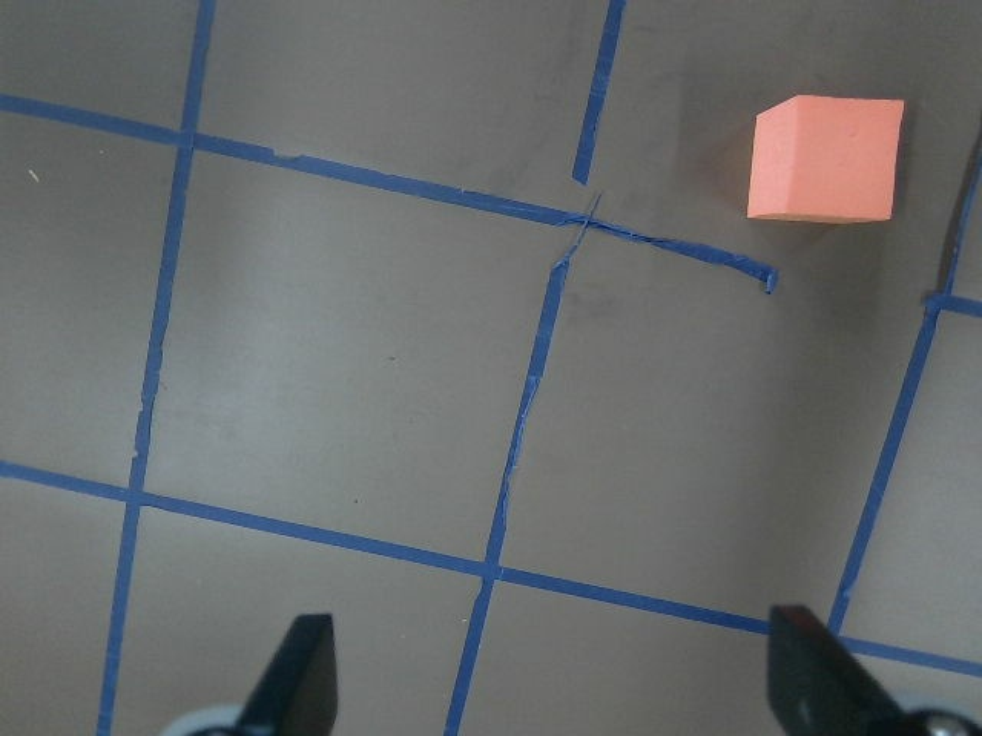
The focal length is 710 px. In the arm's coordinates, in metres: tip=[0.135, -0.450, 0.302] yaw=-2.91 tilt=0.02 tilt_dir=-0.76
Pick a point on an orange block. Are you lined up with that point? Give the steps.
Orange block: pixel (823, 149)
Where the gripper would land: (520, 416)
Gap right in the image ≈ 0.162 m
Gap up in the image ≈ 0.152 m
Image right, in the arm's axes = (cos(yaw), sin(yaw)) = (cos(-2.91), sin(-2.91)) = (-0.973, -0.230)
Image up, in the arm's axes = (-sin(yaw), cos(yaw)) = (0.230, -0.973)
Move = gap right × image right + gap up × image up = 0.162 × (-0.973, -0.230) + 0.152 × (0.230, -0.973) = (-0.123, -0.185) m
New position = tip + move = (0.135, -0.450) + (-0.123, -0.185) = (0.012, -0.635) m
Distance to move = √((-0.123)² + (-0.185)²) = 0.222 m
Lined up (within 0.02 m)? 0.222 ≥ 0.02, so no
